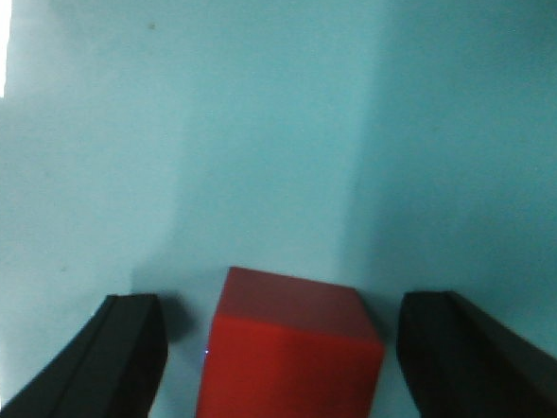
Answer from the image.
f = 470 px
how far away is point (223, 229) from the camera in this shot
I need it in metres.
Looks like 0.131 metres.
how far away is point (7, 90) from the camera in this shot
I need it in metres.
Looks like 0.124 metres.
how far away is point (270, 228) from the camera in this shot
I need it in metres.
Looks like 0.131 metres.
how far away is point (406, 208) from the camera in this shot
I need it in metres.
Looks like 0.129 metres.
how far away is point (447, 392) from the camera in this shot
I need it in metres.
Looks like 0.088 metres.
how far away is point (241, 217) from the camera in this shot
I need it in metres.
Looks like 0.130 metres.
